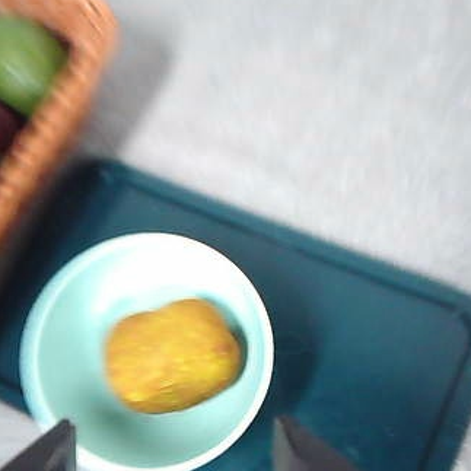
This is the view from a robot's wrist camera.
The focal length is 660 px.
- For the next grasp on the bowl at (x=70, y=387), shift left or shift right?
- left
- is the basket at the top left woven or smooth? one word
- Woven
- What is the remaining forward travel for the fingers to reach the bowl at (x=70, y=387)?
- approx. 19.6 centimetres
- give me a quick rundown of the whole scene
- A pale mint bowl holding a yellow-orange lumpy item sits on a dark teal tray, on a light grey surface. Part of an orange-brown basket with a green item and something dark in it shows at the top left. Dark gripper tips poke in at the bottom edge, and the image is a bit blurry.
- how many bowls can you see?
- Just one
